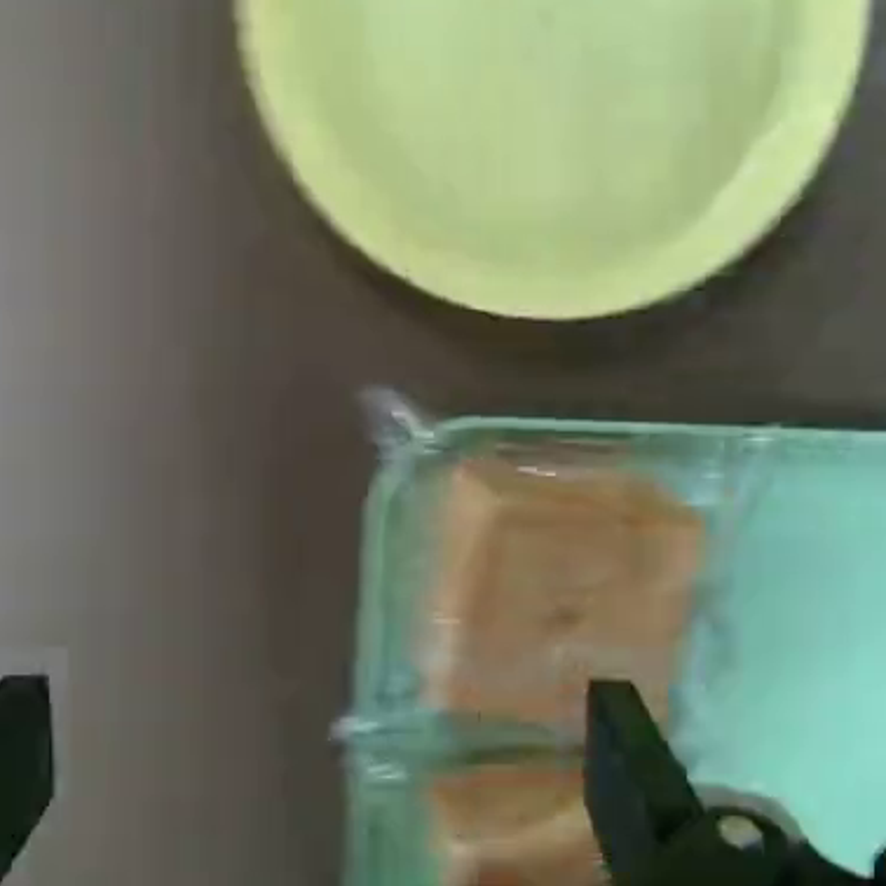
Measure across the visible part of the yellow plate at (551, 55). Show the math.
Actual span: about 18.2 cm
Edge pixels: (249, 70), (856, 70)
Apparent span = 856 - 249 = 607 px
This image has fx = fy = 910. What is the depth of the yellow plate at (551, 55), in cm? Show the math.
Distance = focal length * actual span / apparent span = 910 * 18.2 / 607 = 27.3 cm
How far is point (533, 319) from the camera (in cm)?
29.6
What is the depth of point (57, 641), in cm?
30.1
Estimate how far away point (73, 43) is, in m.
0.269
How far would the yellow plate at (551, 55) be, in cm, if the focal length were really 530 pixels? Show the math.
Distance = focal length * actual span / apparent span = 530 * 18.2 / 607 = 15.9 cm
